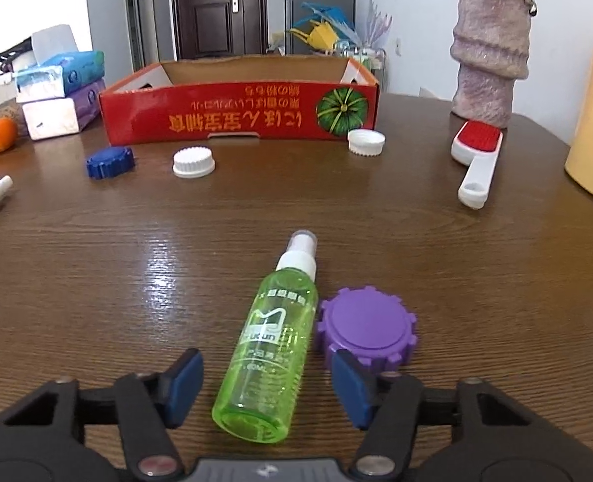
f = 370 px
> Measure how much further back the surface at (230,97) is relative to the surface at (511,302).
0.171m
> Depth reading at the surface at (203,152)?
0.351m
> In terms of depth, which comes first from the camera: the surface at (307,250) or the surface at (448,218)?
The surface at (307,250)
